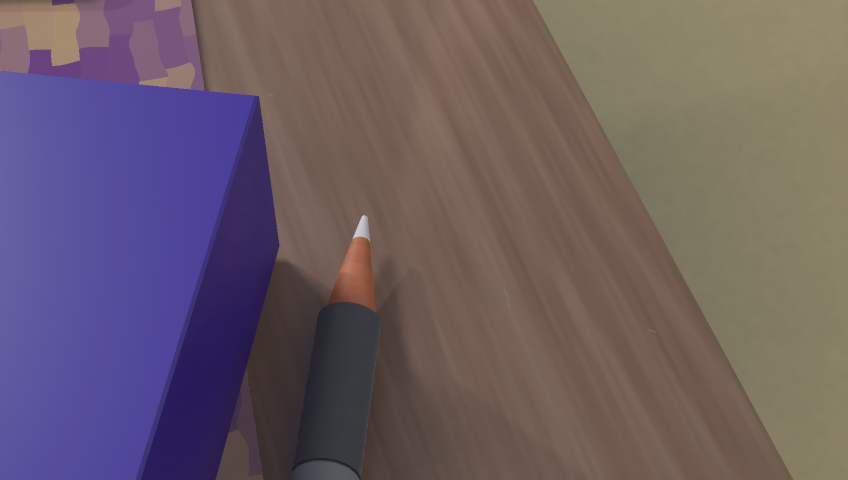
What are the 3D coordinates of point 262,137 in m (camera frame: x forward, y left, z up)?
(0.396, 0.041, 0.026)

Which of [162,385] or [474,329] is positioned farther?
[474,329]

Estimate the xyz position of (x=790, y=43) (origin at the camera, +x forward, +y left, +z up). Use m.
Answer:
(1.842, -0.430, 0.231)

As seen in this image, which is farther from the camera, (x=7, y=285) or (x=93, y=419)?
(x=7, y=285)

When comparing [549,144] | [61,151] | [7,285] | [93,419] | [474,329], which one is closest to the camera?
[93,419]

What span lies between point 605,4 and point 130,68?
1.464 meters

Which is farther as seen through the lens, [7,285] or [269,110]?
[269,110]

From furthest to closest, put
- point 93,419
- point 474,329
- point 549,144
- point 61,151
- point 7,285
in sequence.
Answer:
point 549,144, point 474,329, point 61,151, point 7,285, point 93,419

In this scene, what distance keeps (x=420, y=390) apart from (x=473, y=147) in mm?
87

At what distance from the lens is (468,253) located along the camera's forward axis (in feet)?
1.418

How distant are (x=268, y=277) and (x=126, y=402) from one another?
3.86 inches

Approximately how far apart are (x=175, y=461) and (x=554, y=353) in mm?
112

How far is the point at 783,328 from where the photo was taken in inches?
62.11

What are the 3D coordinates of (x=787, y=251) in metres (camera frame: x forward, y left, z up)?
(1.641, -0.380, -0.012)

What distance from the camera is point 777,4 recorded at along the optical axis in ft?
6.187

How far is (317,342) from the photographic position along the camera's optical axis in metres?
0.397

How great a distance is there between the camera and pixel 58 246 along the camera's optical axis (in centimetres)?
35.6

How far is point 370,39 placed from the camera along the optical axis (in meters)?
0.488

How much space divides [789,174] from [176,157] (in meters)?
1.414

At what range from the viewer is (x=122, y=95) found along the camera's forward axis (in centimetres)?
38.6

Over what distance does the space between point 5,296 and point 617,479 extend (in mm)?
153

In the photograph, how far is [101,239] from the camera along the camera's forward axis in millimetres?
357

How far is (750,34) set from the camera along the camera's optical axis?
6.079ft
